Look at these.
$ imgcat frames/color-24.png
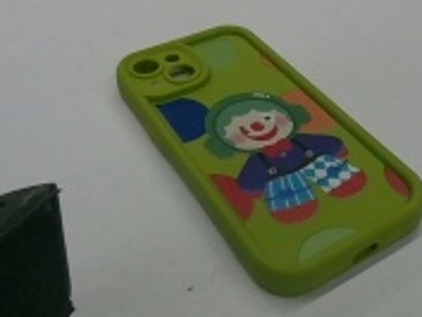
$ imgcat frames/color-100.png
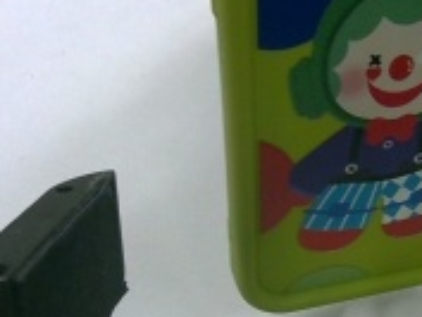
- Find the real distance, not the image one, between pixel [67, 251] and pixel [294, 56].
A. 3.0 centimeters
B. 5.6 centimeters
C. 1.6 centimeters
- B
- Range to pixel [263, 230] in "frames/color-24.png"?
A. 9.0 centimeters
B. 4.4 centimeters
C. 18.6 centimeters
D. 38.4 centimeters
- C
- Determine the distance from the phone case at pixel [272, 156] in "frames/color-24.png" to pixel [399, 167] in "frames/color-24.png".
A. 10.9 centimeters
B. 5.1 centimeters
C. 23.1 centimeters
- B
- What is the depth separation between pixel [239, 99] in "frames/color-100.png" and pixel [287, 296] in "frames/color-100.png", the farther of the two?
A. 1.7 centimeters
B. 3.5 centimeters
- B
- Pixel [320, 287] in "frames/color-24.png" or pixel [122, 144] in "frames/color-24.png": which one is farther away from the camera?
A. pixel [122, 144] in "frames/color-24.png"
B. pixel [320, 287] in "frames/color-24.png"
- A
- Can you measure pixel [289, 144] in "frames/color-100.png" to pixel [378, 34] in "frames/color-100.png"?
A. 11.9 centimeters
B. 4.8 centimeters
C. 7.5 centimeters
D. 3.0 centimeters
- D
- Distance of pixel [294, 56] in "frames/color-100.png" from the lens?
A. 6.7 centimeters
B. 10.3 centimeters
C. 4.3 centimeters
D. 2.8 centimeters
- B
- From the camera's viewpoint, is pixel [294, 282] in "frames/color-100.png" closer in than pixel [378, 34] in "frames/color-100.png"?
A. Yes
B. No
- B
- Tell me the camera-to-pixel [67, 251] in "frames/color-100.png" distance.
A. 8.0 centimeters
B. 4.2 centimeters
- A
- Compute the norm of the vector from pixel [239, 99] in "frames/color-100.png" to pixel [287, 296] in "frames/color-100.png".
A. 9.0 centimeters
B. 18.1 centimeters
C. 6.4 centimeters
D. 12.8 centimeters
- C
